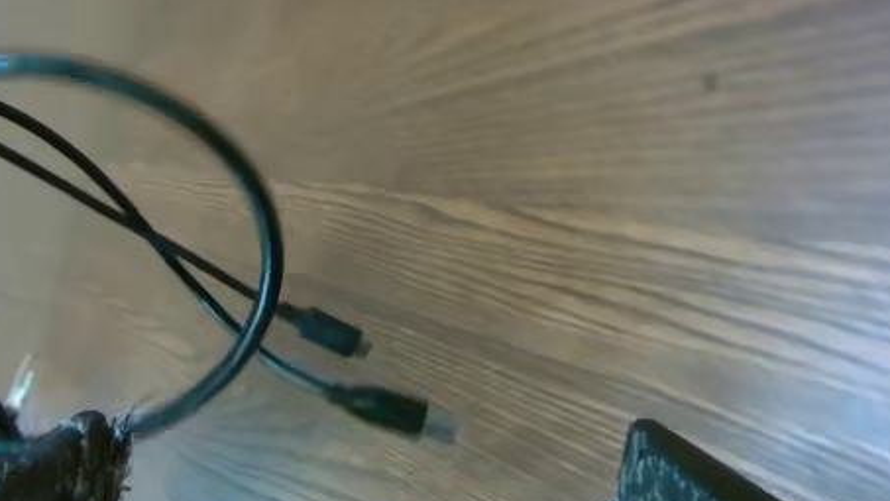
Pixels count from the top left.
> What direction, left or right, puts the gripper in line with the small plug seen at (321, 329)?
Left
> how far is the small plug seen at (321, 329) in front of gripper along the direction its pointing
29.9 cm
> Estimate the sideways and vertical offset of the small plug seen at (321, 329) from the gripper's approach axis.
4.3 cm left and 18.5 cm down
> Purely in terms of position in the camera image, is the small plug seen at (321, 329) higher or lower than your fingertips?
Higher
